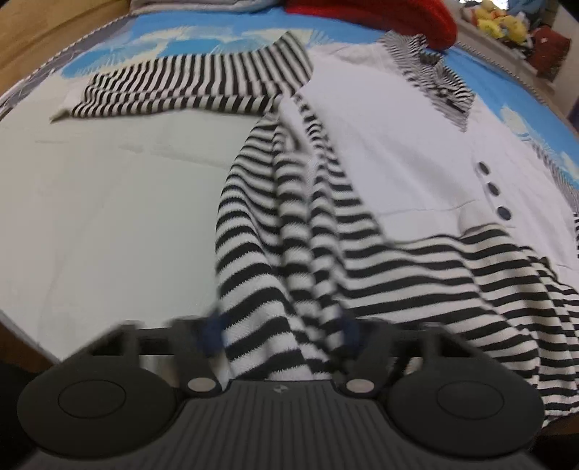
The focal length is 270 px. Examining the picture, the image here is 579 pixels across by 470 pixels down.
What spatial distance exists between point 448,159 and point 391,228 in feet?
0.526

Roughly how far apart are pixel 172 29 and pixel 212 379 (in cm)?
75.9

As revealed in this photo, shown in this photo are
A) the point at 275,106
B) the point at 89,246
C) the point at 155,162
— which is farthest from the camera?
the point at 275,106

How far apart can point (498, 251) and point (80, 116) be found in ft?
1.733

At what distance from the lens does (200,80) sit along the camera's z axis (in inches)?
11.99

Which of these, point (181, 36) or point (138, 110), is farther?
point (181, 36)

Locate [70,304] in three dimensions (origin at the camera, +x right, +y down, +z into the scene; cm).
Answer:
(-16.0, 4.8, 15.2)

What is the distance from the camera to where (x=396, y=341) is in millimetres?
81

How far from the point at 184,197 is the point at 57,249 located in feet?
0.416

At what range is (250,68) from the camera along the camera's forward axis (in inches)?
12.64

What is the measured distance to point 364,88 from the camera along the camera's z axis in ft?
1.117

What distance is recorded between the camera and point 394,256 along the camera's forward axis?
0.185 m

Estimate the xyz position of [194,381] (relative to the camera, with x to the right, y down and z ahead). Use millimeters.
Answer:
(-23, 36, 60)

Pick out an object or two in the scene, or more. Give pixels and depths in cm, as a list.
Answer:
- pale bedsheet (108, 224): 19.0 cm

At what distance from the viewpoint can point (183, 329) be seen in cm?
8.7

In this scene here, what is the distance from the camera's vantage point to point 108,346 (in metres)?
0.073

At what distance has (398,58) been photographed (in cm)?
44.0

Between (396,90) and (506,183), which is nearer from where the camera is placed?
(506,183)
